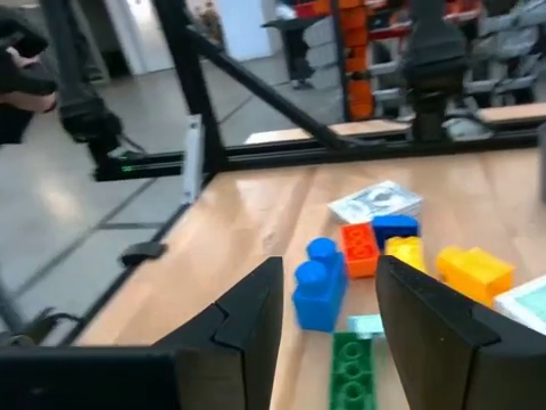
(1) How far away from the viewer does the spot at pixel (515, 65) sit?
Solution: 178.0 centimeters.
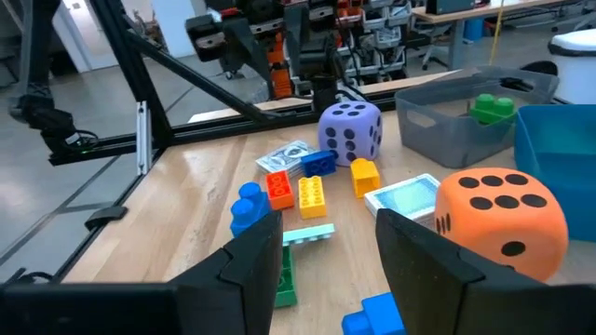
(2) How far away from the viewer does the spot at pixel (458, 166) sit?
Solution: 41.3 centimeters.
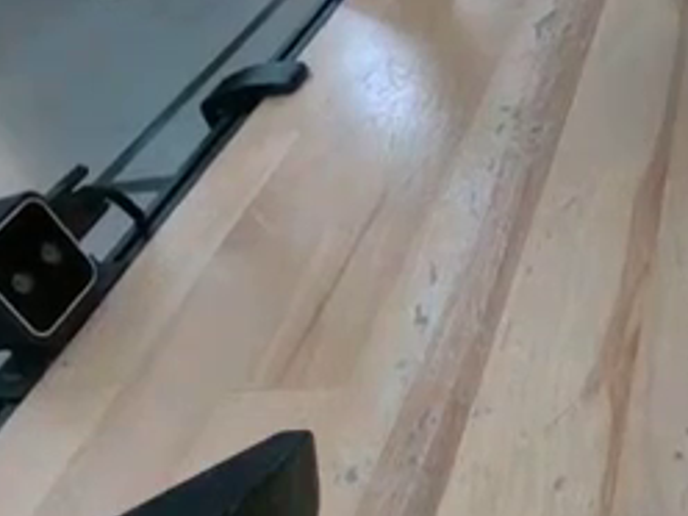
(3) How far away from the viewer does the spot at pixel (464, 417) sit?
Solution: 26.3 centimeters.
